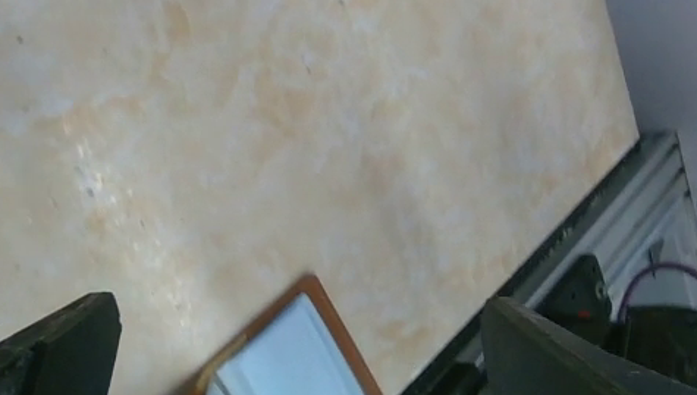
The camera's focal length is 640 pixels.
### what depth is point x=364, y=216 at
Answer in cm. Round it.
About 41cm.

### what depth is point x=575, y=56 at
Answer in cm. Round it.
About 59cm.

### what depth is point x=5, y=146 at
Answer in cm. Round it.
About 27cm.

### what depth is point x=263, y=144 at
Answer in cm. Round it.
About 36cm.

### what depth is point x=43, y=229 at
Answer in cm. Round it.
About 28cm.

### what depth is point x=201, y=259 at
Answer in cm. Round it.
About 33cm.

